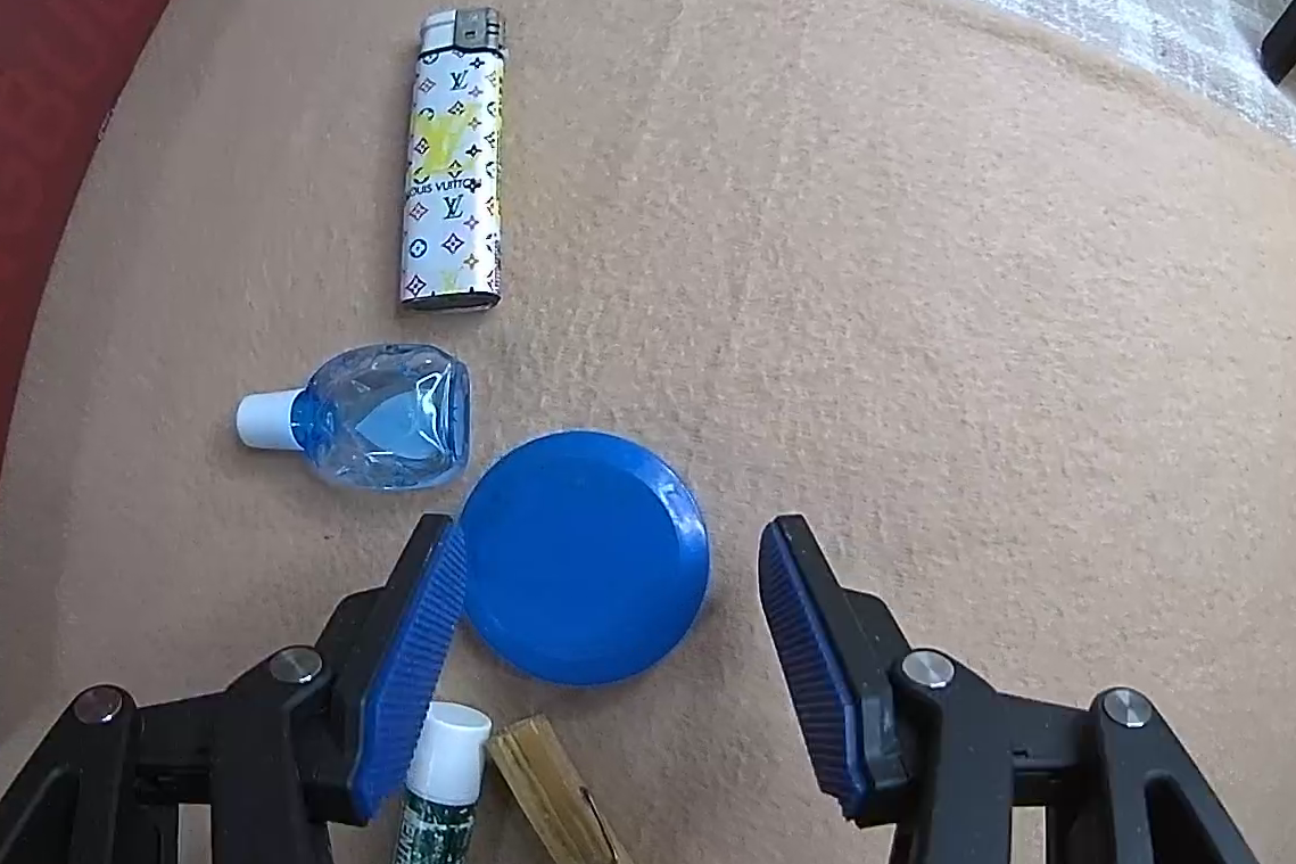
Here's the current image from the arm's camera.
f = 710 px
**To slide the lip balm to the horizontal centre of the photo, which way should it move, right or left?**
right

**If x-coordinates increased from the right edge toward the left edge, would the blue round lid have a lower x-coordinate than the blue dropper bottle seen at column 380, row 414?**
yes

**An arrow drawn on the photo from the wooden clothespin to the blue dropper bottle seen at column 380, row 414 points which way horizontally, left or right?**
left

**If the gripper is at the image centre, which way, left or right, must it move in the image to reach the lip balm?**
left

